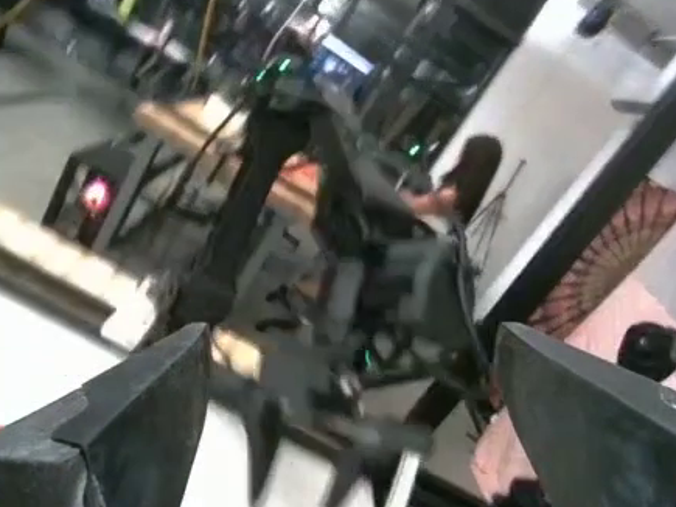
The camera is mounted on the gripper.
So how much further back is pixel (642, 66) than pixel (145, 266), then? 247 cm
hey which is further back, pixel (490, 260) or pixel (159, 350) Pixel (490, 260)
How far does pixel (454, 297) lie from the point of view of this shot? 37 cm
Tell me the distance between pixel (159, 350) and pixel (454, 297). 31 cm
